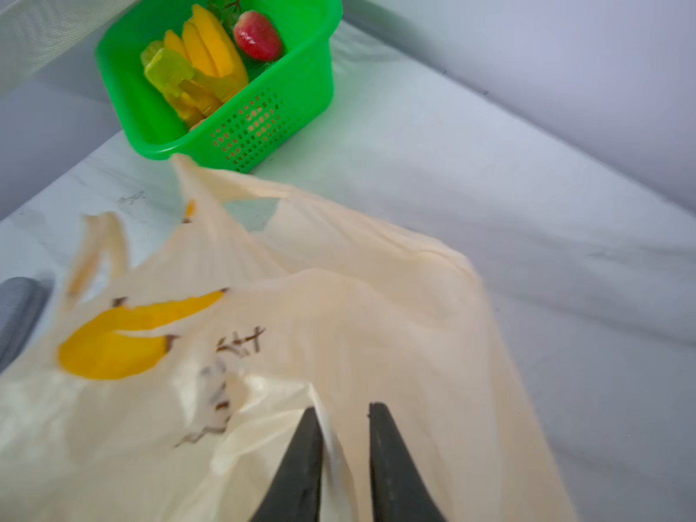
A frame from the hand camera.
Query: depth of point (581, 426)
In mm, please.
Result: 195
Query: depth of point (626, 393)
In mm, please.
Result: 196
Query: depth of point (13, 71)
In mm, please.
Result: 322
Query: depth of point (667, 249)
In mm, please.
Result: 219
